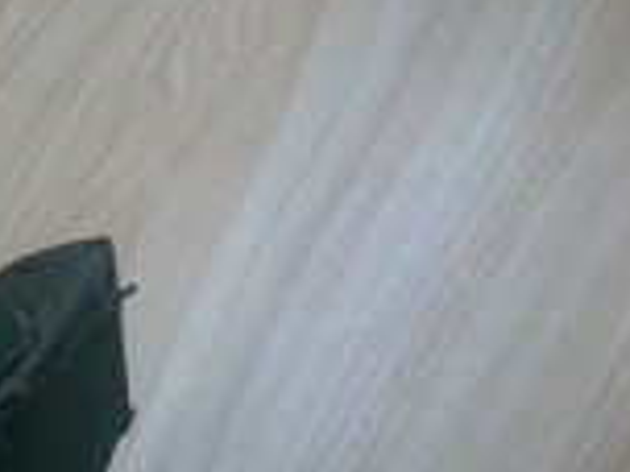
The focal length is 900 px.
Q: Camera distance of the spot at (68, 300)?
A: 9.3 cm
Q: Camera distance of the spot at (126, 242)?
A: 21.8 cm
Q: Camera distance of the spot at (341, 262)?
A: 19.9 cm
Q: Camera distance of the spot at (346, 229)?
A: 20.3 cm
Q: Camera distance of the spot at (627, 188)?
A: 18.9 cm
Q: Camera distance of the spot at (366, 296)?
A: 19.3 cm
